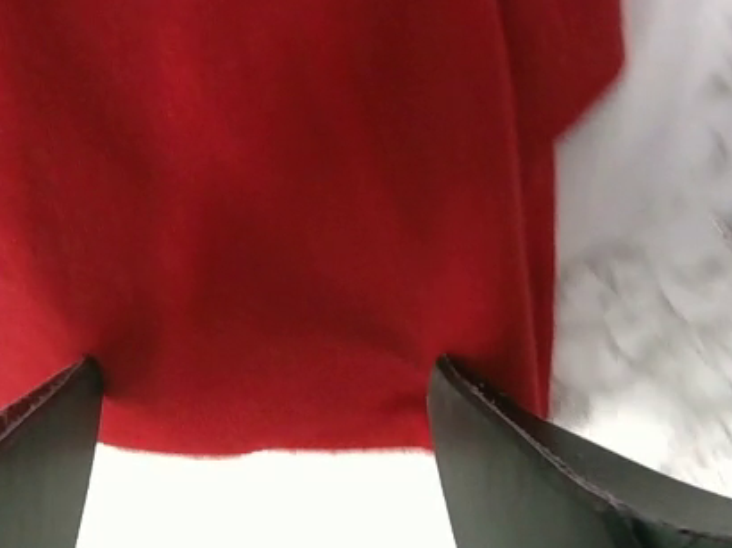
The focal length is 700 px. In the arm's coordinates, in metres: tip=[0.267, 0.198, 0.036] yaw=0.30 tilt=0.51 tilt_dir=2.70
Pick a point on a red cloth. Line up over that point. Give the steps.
Red cloth: pixel (206, 122)
Where the gripper would land: (282, 350)
Offset right in the image ≈ -0.017 m
Offset up in the image ≈ 0.051 m
Image right, in the arm's axes = (cos(yaw), sin(yaw)) = (cos(0.30), sin(0.30)) = (0.955, 0.296)
Image up, in the arm's axes = (-sin(yaw), cos(yaw)) = (-0.296, 0.955)
Move = offset right × image right + offset up × image up = -0.017 × (0.955, 0.296) + 0.051 × (-0.296, 0.955) = (-0.031, 0.044) m
Goal = tip + move = (0.267, 0.198) + (-0.031, 0.044) = (0.236, 0.242) m
Distance to move = √((-0.031)² + 0.044²) = 0.054 m
Lined up before moving (within 0.02 m)? 0.054 ≥ 0.02, so no
